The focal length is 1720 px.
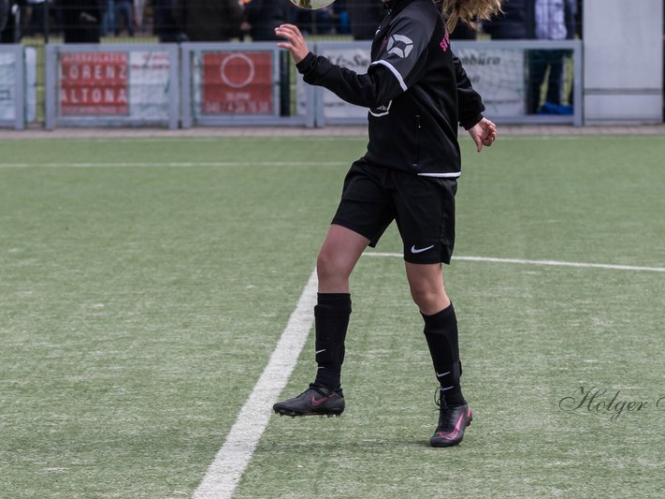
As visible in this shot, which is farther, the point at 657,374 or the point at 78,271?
the point at 78,271

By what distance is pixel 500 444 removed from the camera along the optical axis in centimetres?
576

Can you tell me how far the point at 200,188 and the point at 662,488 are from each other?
29.1 feet

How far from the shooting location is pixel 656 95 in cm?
1910

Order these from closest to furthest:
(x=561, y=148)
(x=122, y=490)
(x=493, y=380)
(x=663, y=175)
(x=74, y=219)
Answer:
1. (x=122, y=490)
2. (x=493, y=380)
3. (x=74, y=219)
4. (x=663, y=175)
5. (x=561, y=148)

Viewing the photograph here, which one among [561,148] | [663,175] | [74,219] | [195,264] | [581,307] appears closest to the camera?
[581,307]

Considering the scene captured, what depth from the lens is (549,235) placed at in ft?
35.6

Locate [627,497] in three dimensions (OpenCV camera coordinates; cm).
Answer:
(87, 73, 510)

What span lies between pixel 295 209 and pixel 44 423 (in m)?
6.44

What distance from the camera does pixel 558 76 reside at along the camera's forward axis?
19102mm

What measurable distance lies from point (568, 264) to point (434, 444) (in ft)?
13.3

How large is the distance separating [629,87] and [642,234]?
855 cm

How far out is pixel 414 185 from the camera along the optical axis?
18.6 feet

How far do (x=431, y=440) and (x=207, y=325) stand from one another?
7.99 ft

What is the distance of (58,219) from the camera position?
12.0 m

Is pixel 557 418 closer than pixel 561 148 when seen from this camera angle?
Yes

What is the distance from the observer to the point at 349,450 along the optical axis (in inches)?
224

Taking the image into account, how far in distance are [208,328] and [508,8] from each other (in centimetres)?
1206

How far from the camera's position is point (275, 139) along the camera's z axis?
1821 cm

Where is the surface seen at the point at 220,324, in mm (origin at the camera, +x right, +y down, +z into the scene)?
(-519, 346, 7991)

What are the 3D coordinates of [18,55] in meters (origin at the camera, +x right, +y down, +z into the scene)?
(-3.49, -2.15, 19.11)

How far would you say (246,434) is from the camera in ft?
19.5

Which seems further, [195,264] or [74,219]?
[74,219]
